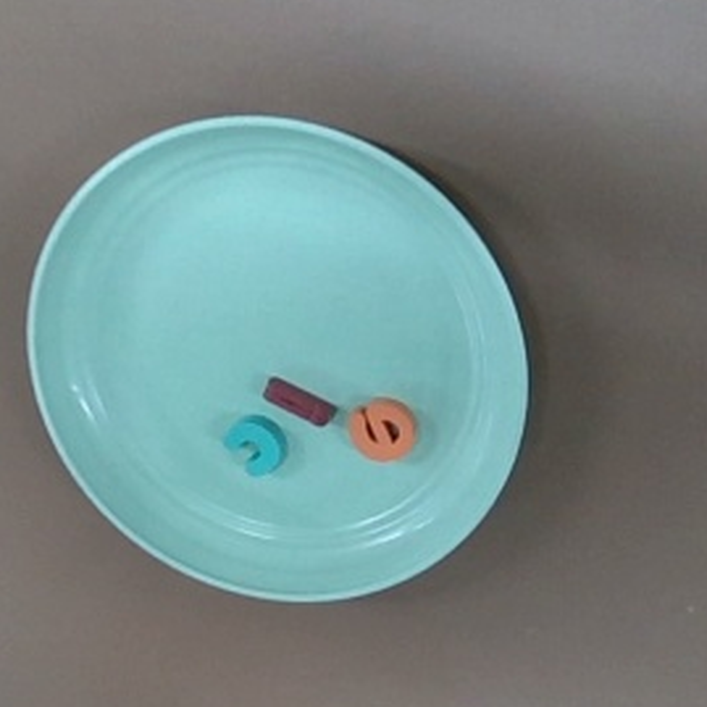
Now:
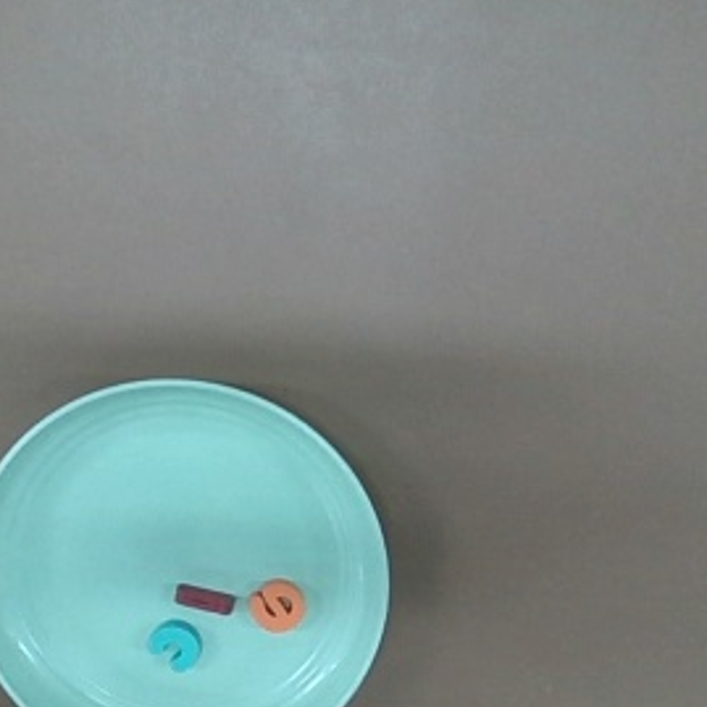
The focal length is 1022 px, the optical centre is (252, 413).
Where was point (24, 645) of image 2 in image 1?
[87, 404]
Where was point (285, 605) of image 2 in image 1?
[391, 431]
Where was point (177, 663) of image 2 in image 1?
[253, 466]
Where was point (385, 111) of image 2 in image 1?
out of view
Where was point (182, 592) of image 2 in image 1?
[274, 388]
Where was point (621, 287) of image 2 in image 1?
out of view
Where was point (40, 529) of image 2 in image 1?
[124, 277]
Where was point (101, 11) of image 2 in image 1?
out of view
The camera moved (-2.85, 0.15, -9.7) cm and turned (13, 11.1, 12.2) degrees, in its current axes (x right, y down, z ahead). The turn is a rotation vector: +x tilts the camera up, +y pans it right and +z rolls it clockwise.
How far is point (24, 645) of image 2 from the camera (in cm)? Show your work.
Match in image 1: (87, 404)
Lens distortion: small
Without the rotation = (87, 404) rotated by (-13, -11.1, -12.2) degrees = (-105, 705)
Parallax in x = -105 − 24 = -129 px
Pixels from centre = -105 − 252 = -357 px
Depth = (focal length × move right − pixels from centre × move ahead) / parallax = (1022 × (-2.85) − (-357) × (-9.7)) / (-129) = (-2912.7 − 3462.9) / (-129) = -6375.6 / (-129) = 49.4 cm
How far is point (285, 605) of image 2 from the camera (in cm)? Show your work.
Match in image 1: (391, 431)
Lens distortion: small
Without the rotation = (391, 431) rotated by (-13, -11.1, -12.2) degrees = (220, 656)
Parallax in x = 220 − 285 = -65 px
Pixels from centre = 220 − 252 = -32 px
Depth = (focal length × move right − pixels from centre × move ahead) / parallax = (1022 × (-2.85) − (-32) × (-9.7)) / (-65) = (-2912.7 − 310.4) / (-65) = -3223.1 / (-65) = 49.6 cm
